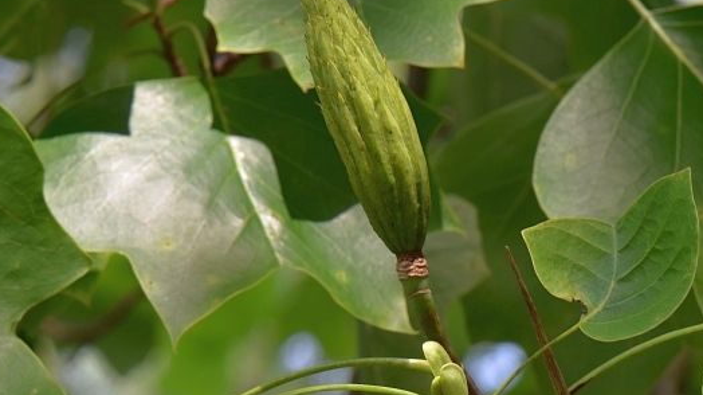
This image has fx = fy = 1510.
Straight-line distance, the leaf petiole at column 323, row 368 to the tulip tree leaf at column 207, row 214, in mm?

65 millimeters

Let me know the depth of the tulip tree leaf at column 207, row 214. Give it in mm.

357 millimeters

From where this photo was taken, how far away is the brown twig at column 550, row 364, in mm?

291 millimeters

